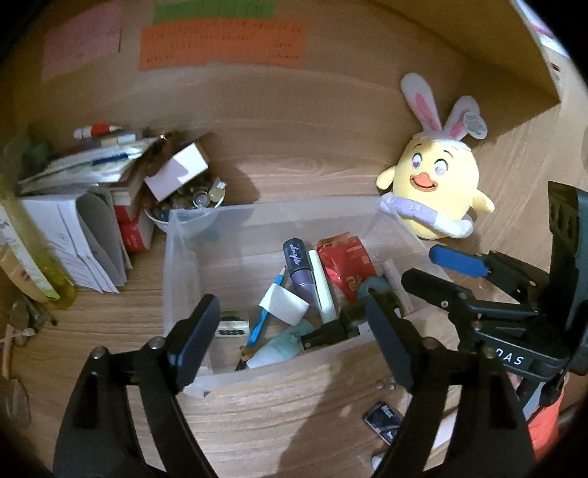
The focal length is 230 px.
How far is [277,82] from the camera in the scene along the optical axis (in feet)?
0.804

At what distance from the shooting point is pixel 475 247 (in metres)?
0.321

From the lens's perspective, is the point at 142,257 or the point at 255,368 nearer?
the point at 255,368

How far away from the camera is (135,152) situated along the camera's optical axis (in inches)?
6.42

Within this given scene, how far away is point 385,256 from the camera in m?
0.289

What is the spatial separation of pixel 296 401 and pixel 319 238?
19.9 cm

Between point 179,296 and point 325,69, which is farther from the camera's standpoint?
point 325,69

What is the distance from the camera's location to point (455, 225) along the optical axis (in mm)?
267

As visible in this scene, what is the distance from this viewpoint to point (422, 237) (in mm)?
332

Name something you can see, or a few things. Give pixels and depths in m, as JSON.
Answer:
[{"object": "red packet", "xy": [347, 268], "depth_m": 0.255}, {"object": "small dark packet", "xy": [382, 419], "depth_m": 0.145}, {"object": "yellow plush chick", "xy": [437, 187], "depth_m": 0.280}, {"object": "pale green tube", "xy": [322, 287], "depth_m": 0.236}, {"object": "white tube", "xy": [395, 279], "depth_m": 0.234}, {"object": "purple tube", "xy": [300, 272], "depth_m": 0.238}]

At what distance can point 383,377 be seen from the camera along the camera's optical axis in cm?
18.5

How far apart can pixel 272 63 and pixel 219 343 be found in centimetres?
32.6

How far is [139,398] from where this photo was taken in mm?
130

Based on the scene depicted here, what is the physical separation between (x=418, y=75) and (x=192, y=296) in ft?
1.436

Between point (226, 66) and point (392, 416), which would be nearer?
point (392, 416)

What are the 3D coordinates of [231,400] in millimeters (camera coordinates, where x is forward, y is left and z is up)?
(154, 54, -142)

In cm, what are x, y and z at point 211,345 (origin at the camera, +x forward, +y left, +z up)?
(18.8, 7.8, -10.3)

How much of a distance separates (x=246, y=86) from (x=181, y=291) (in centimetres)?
25.0
